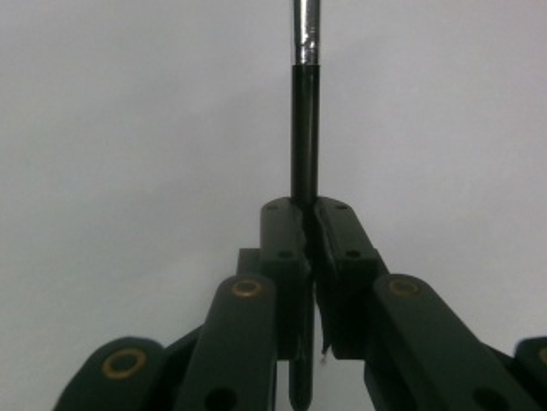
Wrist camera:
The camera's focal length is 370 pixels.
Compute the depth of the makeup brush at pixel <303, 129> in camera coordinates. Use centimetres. About 8.3 centimetres.
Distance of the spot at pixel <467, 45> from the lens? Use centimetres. About 18.3 centimetres.
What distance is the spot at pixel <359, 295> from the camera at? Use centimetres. About 7.5 centimetres.
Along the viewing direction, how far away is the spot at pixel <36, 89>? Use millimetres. About 143 millimetres.
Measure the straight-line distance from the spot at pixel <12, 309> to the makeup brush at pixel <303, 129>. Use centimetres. About 11.8 centimetres.
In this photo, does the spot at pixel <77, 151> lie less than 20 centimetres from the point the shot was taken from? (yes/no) Yes.
